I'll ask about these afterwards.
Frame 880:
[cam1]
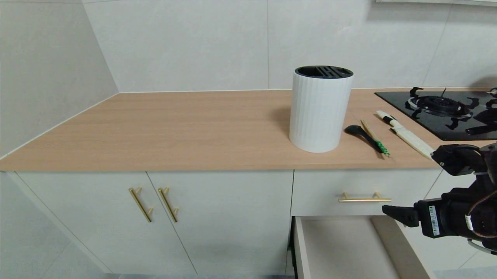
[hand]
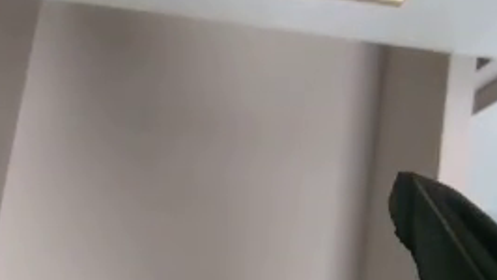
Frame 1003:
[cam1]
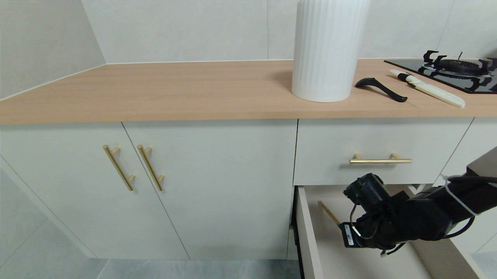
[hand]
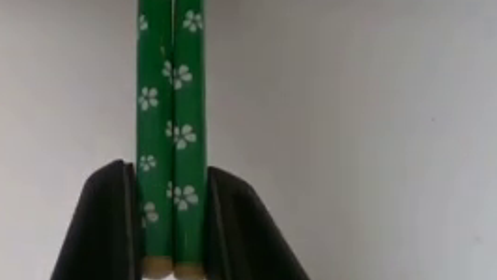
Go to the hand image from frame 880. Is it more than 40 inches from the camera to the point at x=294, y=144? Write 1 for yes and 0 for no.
0
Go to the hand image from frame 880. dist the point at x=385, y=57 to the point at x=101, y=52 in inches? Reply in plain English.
Best guess: 9.0 inches.
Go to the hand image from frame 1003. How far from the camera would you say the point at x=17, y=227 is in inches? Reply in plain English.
It's roughly 8.9 inches from the lens.
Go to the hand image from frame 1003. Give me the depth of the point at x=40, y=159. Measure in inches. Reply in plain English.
Estimated at 8.6 inches.
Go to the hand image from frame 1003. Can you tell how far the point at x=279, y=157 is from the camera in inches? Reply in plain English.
8.4 inches from the camera.
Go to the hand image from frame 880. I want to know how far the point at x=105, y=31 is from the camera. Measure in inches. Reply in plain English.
It's 20.1 inches away.
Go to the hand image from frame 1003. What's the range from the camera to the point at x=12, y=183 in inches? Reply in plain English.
It's roughly 8.7 inches from the lens.
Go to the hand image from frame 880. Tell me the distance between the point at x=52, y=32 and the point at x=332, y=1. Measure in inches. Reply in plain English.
The distance is about 10.7 inches.
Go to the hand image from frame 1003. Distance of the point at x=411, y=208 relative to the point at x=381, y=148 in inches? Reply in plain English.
Best guess: 1.0 inches.
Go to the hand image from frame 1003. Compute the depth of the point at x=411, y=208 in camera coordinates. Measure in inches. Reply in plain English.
The point at x=411, y=208 sits about 8.7 inches away.
